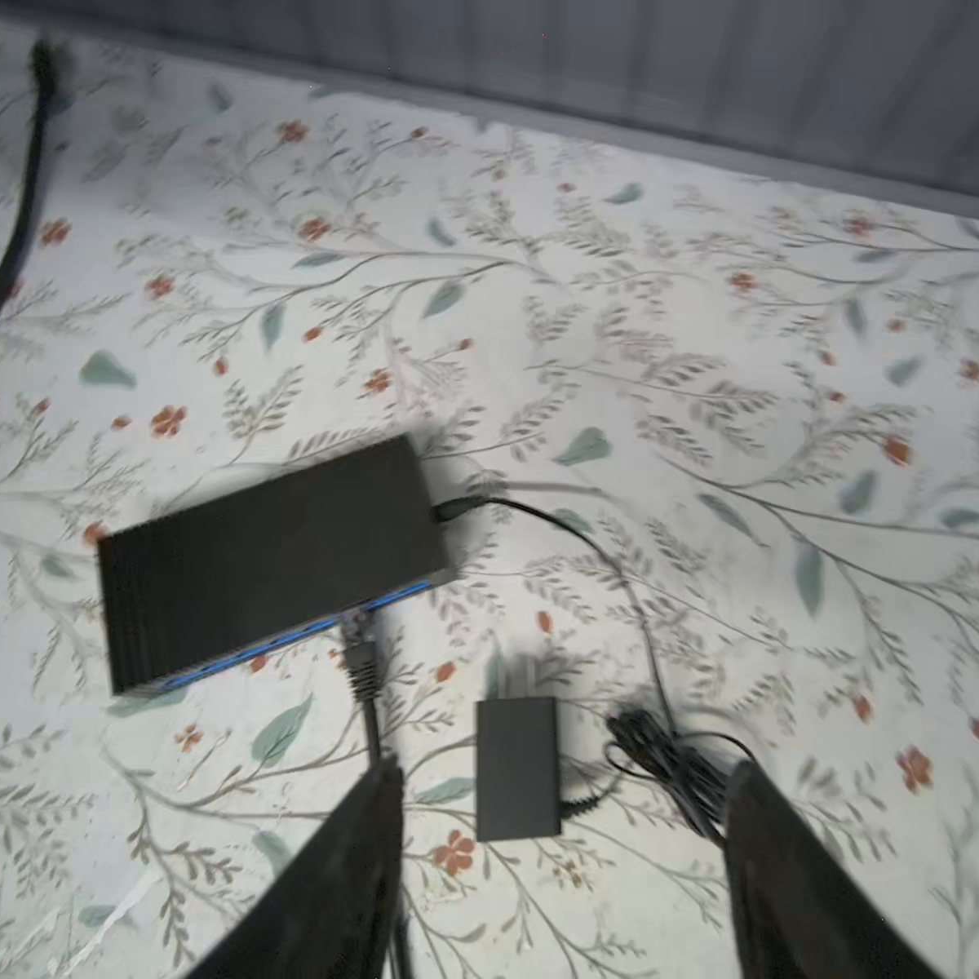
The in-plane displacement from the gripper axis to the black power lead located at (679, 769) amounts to 50mm right and 122mm down.
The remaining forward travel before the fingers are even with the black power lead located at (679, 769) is 95mm.
